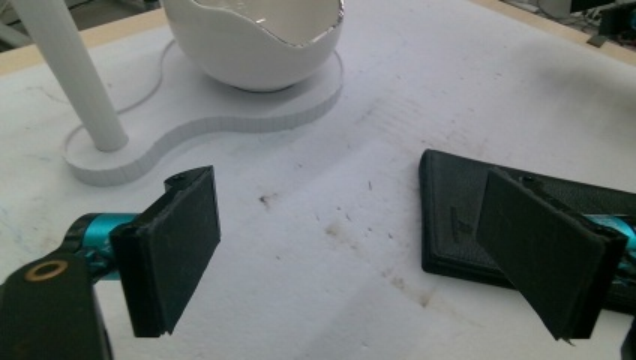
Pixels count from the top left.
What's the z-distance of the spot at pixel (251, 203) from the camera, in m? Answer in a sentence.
It's about 0.221 m away.
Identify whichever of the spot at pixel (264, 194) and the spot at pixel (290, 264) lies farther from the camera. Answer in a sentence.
The spot at pixel (264, 194) lies farther out.
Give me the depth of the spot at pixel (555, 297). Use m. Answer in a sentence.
It's roughly 0.073 m from the lens.
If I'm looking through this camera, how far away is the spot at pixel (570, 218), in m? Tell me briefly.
0.070 m, roughly.
